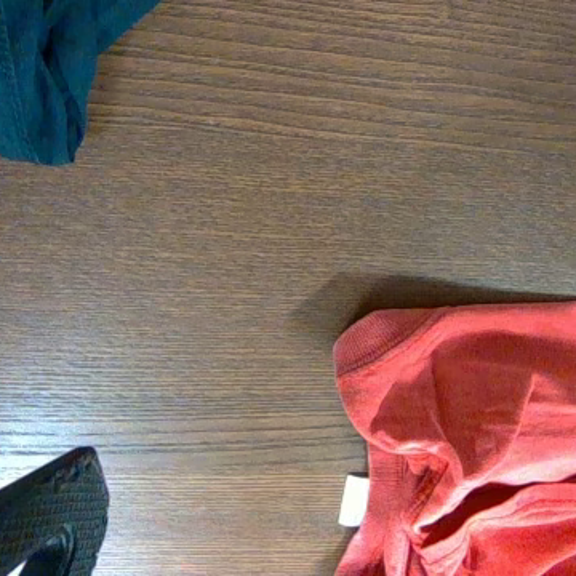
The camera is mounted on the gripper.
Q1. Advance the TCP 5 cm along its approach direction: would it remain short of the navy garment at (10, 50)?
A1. Yes.

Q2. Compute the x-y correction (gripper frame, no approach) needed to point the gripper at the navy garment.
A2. Left: 11.6 cm; up: 6.8 cm.

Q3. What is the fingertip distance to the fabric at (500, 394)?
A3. 15.9 cm.

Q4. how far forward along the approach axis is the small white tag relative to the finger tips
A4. 13.8 cm.

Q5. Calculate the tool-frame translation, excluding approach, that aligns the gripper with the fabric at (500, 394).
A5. Right: 6.4 cm; down: 7.7 cm.

